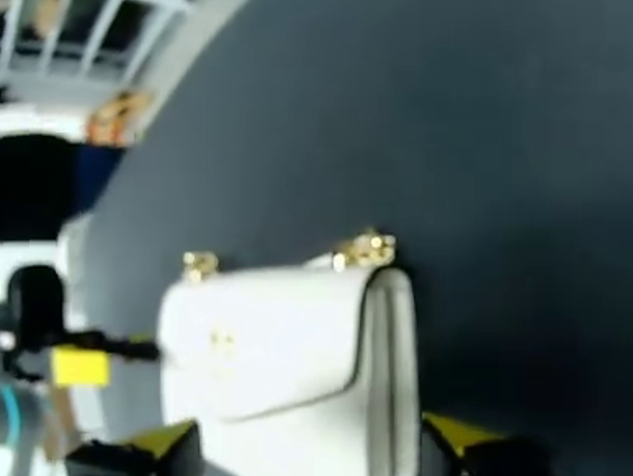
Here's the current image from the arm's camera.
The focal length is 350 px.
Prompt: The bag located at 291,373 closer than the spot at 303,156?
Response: yes

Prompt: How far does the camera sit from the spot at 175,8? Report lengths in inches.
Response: 86.6 inches

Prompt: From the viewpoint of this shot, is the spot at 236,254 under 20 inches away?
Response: yes

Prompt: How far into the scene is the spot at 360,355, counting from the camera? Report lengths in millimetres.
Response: 141 millimetres

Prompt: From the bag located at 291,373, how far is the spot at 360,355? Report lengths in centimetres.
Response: 3.8 centimetres

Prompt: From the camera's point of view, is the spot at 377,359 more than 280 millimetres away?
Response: no

